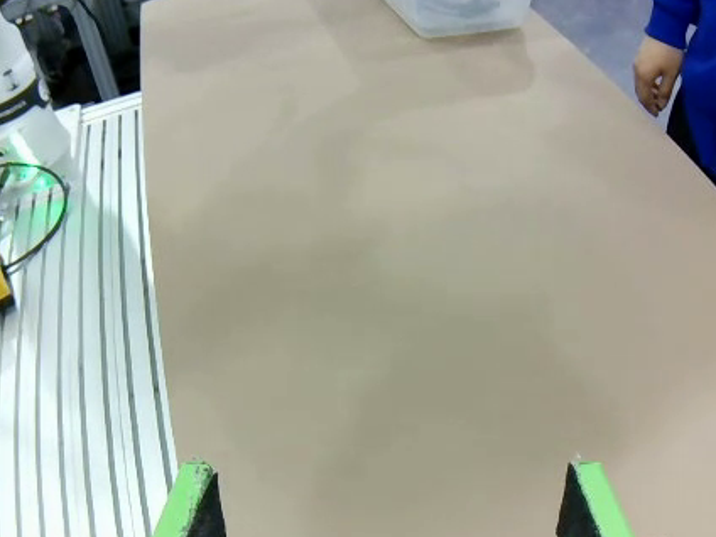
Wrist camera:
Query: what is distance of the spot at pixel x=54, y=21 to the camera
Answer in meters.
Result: 2.274 m
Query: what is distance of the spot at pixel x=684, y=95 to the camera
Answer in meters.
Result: 0.799 m
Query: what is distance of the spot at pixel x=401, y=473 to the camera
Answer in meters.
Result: 0.412 m
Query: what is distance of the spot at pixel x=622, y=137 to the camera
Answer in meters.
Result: 0.657 m
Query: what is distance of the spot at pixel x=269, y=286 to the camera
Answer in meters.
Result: 0.533 m
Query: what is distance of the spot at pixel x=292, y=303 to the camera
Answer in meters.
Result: 0.520 m
